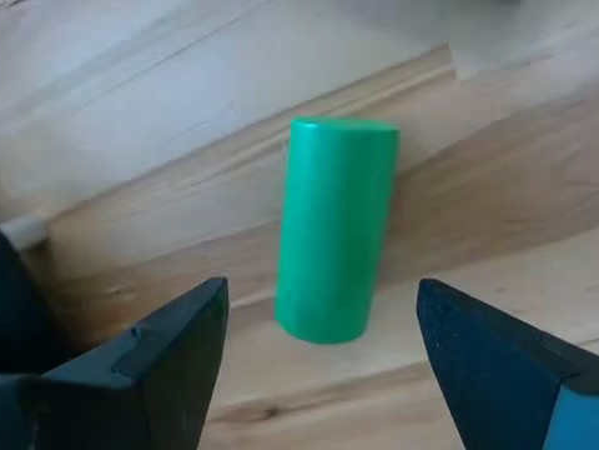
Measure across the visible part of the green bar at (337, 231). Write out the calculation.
True size ≈ 2.9 cm
Endpoints: (282, 225), (383, 236)
Apparent size = sqrt((383 - 282)^2 + (236 - 225)^2) = 102 px
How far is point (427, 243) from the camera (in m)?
0.133
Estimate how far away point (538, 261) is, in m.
0.130
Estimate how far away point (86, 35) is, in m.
0.127
